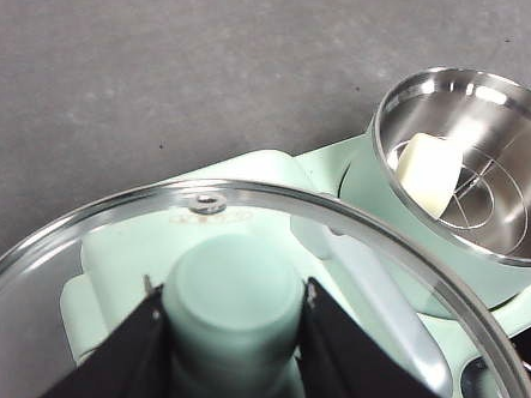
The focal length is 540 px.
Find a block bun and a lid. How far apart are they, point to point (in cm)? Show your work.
Block bun: at (427, 173), depth ≈ 36.6 cm
Lid: at (204, 326), depth ≈ 9.6 cm
Difference across the image ≈ 13.7 cm
Depth difference = 36.6 - 9.6 = 27.0 cm
Distance = √(difference across the image² + depth difference²) = √(13.7² + 27.0²) = 30.3 cm
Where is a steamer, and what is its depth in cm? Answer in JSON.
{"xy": [490, 163], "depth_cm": 42.3}
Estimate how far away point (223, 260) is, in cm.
11.0
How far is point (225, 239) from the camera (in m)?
0.116
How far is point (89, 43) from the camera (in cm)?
56.5
